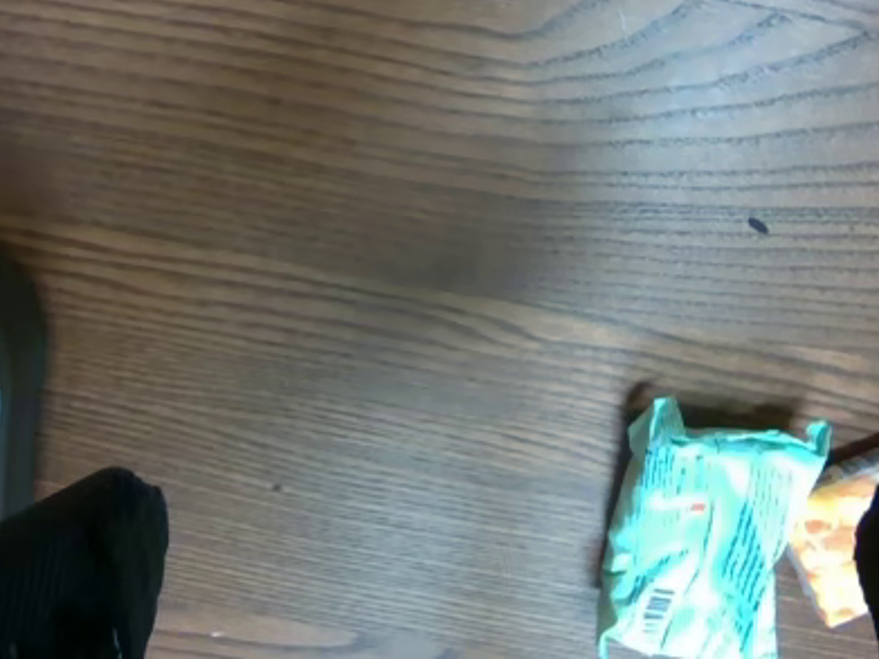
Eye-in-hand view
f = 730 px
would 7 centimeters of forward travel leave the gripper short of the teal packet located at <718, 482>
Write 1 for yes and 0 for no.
1
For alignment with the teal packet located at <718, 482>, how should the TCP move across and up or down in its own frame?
7.9 centimeters to the right and 12.1 centimeters down
